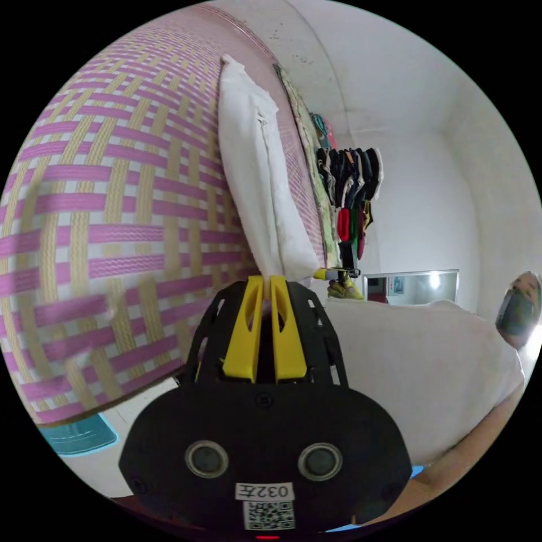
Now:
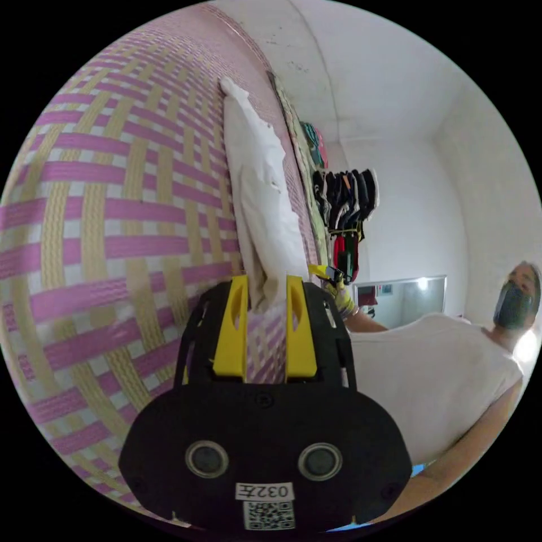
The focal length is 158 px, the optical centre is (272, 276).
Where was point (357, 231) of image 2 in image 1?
[365, 213]
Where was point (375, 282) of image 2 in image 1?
[386, 273]
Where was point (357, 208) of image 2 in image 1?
[362, 182]
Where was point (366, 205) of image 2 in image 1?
[370, 179]
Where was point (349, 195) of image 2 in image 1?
[352, 169]
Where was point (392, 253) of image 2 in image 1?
[402, 243]
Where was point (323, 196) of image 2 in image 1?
[327, 168]
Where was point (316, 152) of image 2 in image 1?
[325, 140]
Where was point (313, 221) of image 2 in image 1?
[315, 189]
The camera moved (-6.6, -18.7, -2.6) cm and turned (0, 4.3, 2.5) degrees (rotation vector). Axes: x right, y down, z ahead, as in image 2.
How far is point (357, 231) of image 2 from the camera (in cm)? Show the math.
In image 1: (365, 213)
Lens distortion: too large to triangulate
Depth by eye ≈ 128.9 cm
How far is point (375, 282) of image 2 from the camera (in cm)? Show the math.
In image 1: (386, 273)
Lens distortion: too large to triangulate
Depth by eye ≈ 193.6 cm
